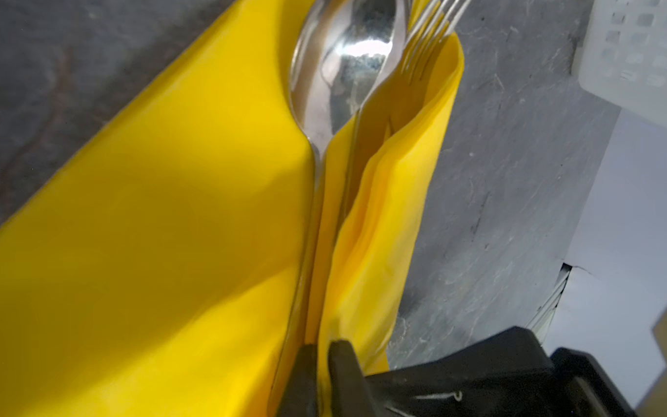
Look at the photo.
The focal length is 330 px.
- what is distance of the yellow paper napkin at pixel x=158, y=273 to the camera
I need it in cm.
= 8.6
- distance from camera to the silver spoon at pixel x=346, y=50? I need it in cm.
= 8.2
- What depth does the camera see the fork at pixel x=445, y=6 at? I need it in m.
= 0.122
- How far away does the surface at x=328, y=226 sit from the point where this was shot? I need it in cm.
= 12.2
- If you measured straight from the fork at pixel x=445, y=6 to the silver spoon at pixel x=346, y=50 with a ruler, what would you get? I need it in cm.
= 6.6
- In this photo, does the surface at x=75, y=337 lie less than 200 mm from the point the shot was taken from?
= yes
